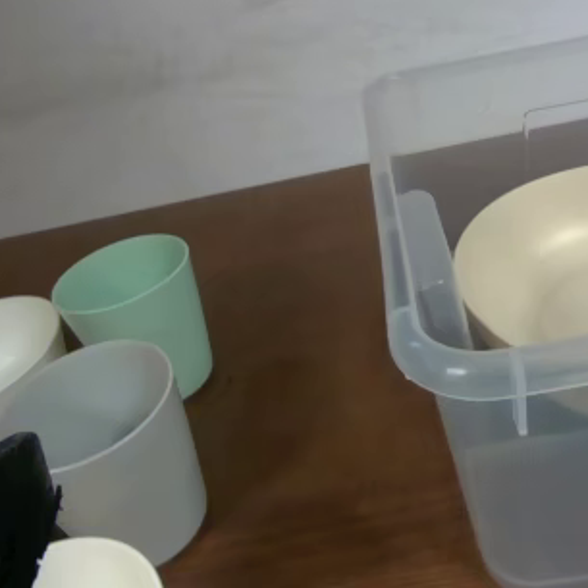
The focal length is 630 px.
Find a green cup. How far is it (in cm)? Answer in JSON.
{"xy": [120, 311], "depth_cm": 31.6}
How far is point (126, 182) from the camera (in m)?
0.61
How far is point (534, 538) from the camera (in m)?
0.21
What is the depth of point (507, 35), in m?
0.58
